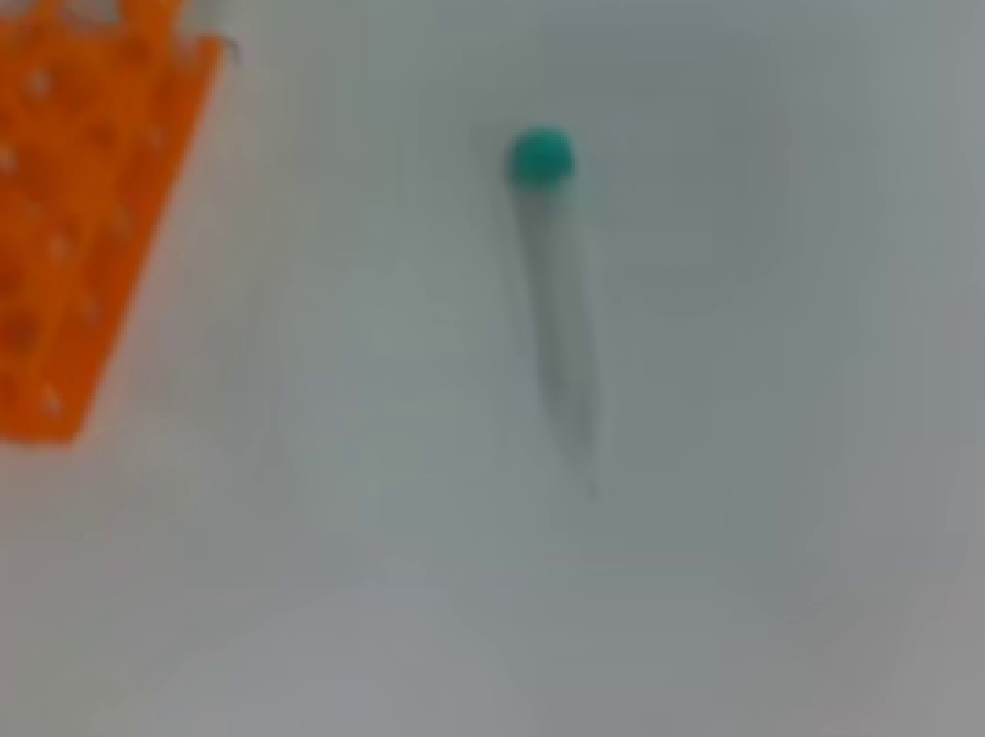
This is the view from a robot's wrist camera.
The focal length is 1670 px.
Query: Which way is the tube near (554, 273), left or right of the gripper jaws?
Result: Right
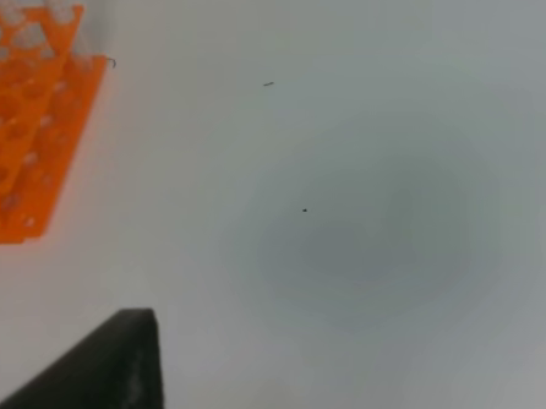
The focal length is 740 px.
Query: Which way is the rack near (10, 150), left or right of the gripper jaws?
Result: Left
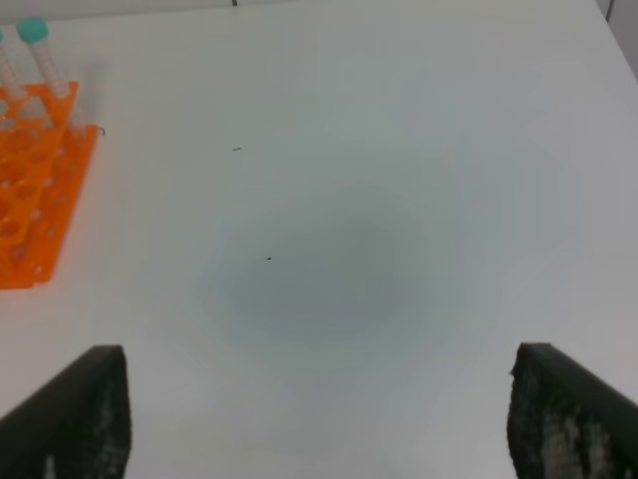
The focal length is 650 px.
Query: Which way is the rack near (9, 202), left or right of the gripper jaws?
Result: Left
